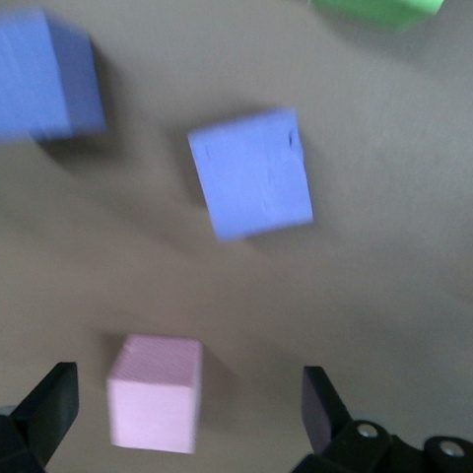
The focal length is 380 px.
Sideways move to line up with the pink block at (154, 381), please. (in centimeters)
3.3 cm left.
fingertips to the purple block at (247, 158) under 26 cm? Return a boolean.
True
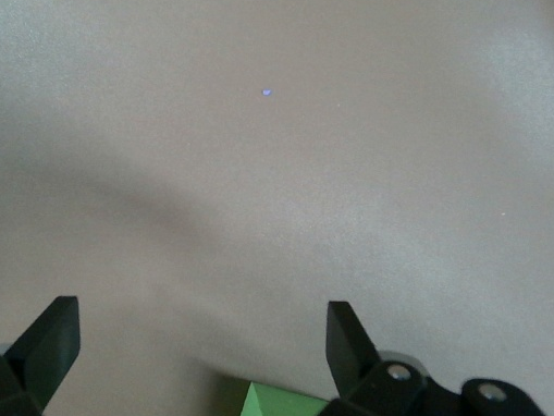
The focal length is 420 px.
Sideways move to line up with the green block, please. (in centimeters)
3.1 cm right.
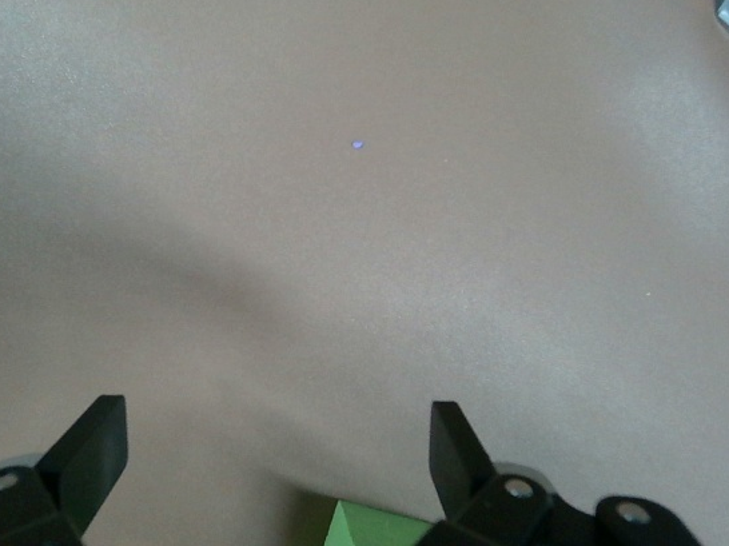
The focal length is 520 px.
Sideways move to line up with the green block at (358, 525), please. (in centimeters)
3.2 cm right.
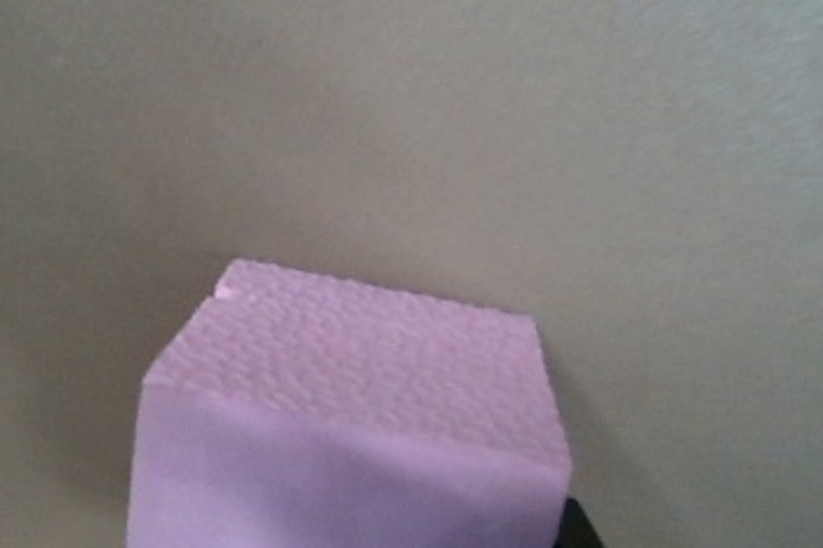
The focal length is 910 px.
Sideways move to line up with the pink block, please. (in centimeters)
1.5 cm right.
